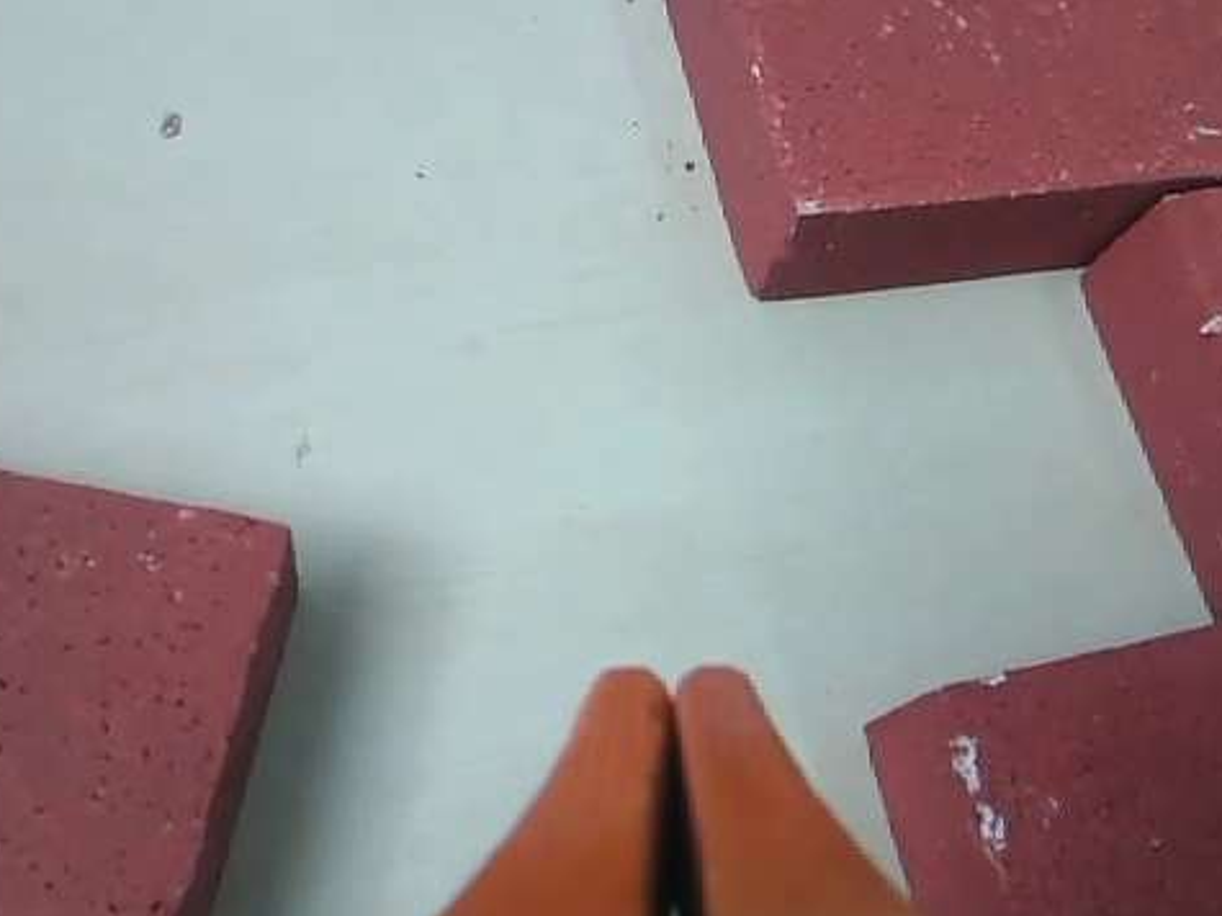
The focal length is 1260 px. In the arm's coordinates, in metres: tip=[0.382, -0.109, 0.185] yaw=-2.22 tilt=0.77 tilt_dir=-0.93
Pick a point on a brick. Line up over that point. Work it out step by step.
Brick: at (57, 649)
Spot straight below the gripper: (440, 860)
Gap right in the picture ≈ -0.083 m
Gap up in the picture ≈ 0.038 m
Picture right, in the arm's axes = (cos(yaw), sin(yaw)) = (cos(-2.22), sin(-2.22)) = (-0.605, -0.797)
Picture up, in the arm's axes = (-sin(yaw), cos(yaw)) = (0.797, -0.605)
Move = gap right × picture right + gap up × picture up = -0.083 × (-0.605, -0.797) + 0.038 × (0.797, -0.605) = (0.081, 0.043) m
Target = tip + move = (0.382, -0.109) + (0.081, 0.043) = (0.463, -0.066) m
Distance to move = √(0.081² + 0.043²) = 0.092 m
Already lined up (within 0.02 m)? 0.092 ≥ 0.02, so no
